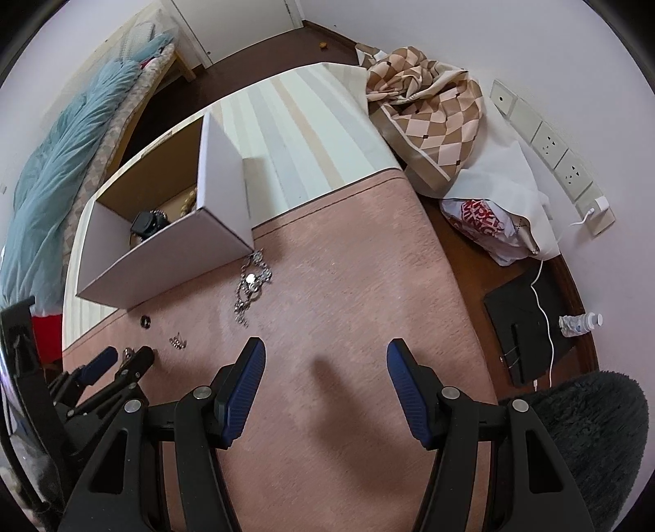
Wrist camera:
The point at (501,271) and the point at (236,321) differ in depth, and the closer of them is the point at (236,321).
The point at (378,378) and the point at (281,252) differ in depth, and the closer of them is the point at (378,378).
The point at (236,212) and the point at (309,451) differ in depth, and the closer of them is the point at (309,451).
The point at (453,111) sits 46 cm from the camera.
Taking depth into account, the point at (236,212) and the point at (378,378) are 16 cm apart.
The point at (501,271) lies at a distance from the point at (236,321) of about 64 cm.
